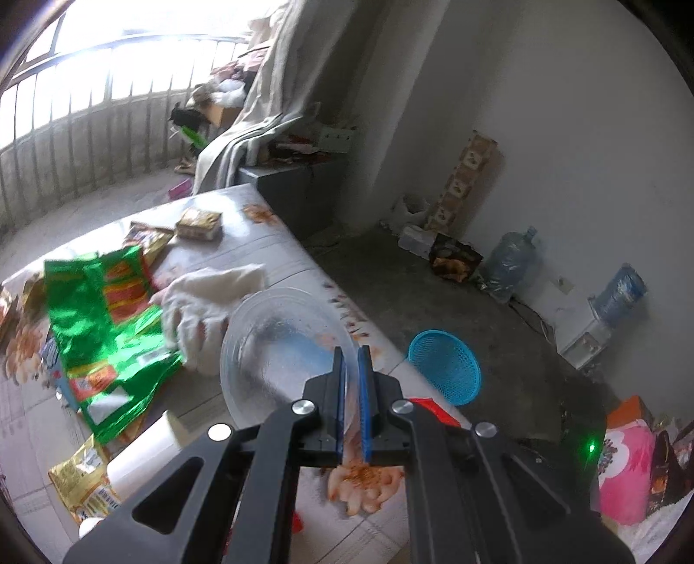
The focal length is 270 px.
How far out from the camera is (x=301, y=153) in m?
0.96

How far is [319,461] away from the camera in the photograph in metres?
0.07

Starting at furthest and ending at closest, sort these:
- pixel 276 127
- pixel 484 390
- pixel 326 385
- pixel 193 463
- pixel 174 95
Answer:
pixel 174 95, pixel 484 390, pixel 276 127, pixel 326 385, pixel 193 463

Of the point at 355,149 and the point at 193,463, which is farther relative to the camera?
the point at 355,149

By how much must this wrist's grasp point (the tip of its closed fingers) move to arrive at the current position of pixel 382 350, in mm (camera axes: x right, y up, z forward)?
(46, -40, 207)

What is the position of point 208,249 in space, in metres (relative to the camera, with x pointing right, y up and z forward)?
(-0.215, 0.067, 0.372)

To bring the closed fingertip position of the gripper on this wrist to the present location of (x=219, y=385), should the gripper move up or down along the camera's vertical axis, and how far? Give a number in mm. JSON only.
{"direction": "down", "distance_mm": 62}

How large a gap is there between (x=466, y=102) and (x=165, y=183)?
1.91 meters

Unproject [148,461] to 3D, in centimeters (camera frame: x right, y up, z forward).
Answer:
(-14.4, -12.2, 12.2)

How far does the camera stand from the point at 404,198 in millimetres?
1579

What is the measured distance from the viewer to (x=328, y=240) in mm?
1321

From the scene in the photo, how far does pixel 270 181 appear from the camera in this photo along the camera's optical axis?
31.91 inches

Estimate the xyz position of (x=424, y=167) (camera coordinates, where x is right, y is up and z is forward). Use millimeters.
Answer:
(484, 783, 1492)

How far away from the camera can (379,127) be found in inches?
42.18

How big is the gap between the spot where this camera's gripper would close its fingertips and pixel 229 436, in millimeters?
76

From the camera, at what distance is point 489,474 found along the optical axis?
0.05m

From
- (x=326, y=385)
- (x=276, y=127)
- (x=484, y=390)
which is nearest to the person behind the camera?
(x=326, y=385)

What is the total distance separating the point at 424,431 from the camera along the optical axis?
0.07 meters

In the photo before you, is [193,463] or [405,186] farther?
[405,186]

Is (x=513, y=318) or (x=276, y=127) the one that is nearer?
(x=276, y=127)

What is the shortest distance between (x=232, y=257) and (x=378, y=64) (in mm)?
1185

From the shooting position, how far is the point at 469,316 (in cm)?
124.8

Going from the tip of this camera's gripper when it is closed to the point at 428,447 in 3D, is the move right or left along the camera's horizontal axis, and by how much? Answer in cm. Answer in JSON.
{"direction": "right", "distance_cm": 2.1}

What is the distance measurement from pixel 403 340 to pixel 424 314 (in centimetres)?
21.1

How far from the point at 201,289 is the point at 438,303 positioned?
45.25 inches

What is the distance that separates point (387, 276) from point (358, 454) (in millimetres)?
1064

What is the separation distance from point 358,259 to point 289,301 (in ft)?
3.80
